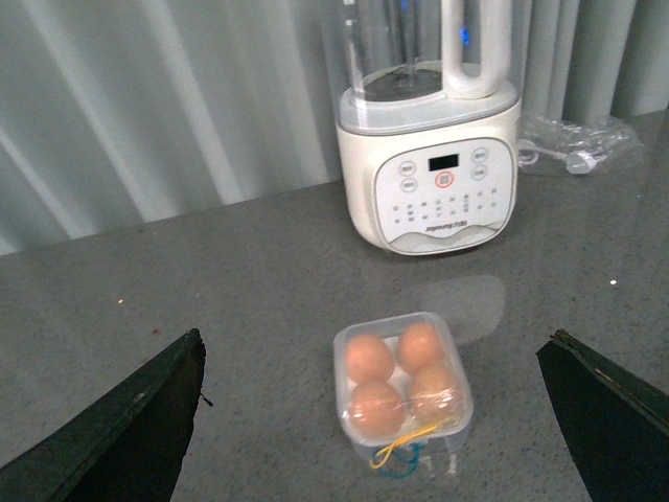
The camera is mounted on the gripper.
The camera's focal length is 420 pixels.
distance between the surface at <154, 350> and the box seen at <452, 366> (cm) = 33.4
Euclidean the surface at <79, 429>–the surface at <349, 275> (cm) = 44.9
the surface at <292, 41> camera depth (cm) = 59.4
